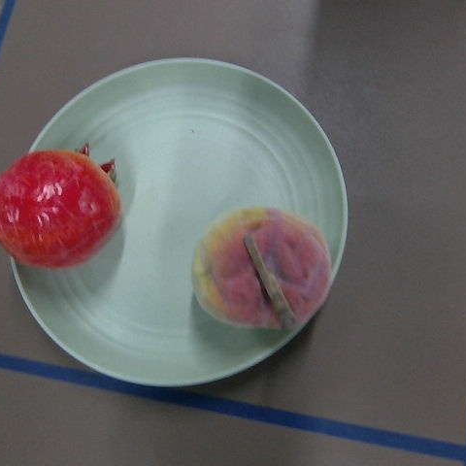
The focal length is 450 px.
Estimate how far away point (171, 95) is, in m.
0.334
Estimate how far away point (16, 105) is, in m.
0.360
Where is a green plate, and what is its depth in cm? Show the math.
Position in the image: (207, 140)
Opposite edges: (157, 385), (209, 60)
Span in the image = √((209 - 157)² + (385 - 60)²) = 329 px
Physical span ≈ 22.5 cm
Depth = focal length · physical span / span in the image = 450 · 22.5 / 329 = 30.8 cm
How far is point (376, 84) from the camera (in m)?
0.335
